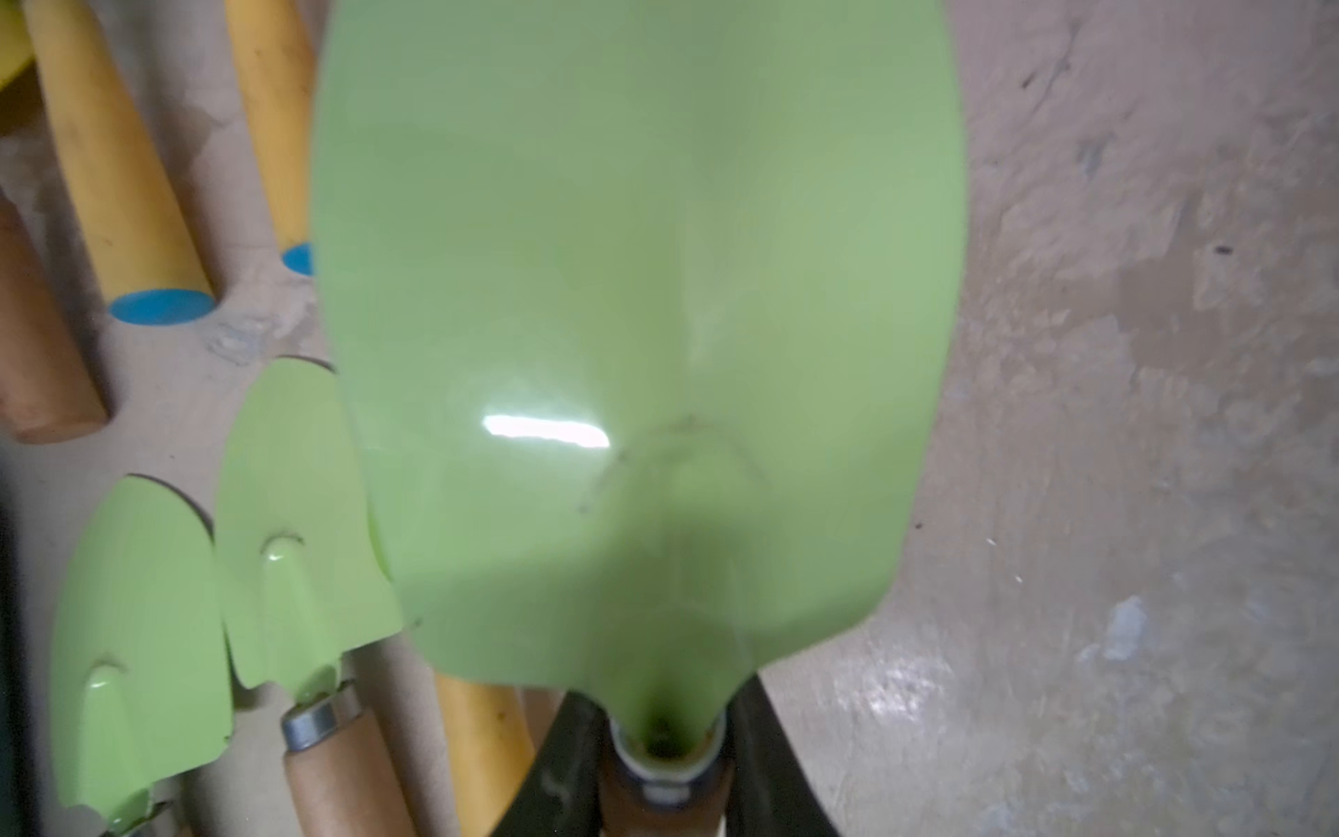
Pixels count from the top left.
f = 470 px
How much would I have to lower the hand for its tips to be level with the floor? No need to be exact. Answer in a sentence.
The tool tip's height over the floor is 45 millimeters.

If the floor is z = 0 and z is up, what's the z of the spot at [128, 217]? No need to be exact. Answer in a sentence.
Measured up from the floor, the spot at [128, 217] is at 23 millimeters.

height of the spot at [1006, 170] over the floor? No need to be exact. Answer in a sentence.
Measured up from the floor, the spot at [1006, 170] is at 0 millimeters.

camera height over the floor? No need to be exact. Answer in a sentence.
The camera is 142 millimeters above the floor.

